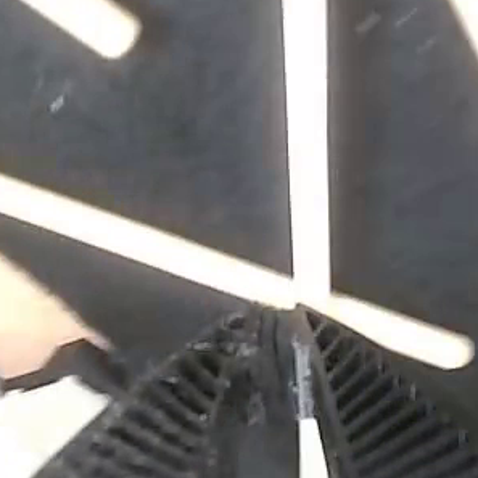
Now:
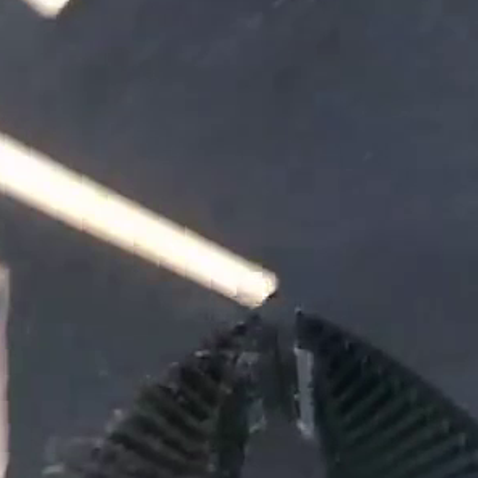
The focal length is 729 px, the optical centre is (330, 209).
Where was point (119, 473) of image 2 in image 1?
on the gripper
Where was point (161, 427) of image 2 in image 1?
on the gripper
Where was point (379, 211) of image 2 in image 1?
out of view
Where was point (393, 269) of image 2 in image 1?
out of view
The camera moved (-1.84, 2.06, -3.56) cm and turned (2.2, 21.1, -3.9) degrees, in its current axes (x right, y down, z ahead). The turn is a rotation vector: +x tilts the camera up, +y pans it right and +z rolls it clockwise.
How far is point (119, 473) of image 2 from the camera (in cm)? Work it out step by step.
Same point in image 1: it moves with the camera, so can't triangulate
Depth by eye ≈ 8.9 cm
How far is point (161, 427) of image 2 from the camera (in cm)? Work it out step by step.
Same point in image 1: it moves with the camera, so can't triangulate
Depth by eye ≈ 9.7 cm
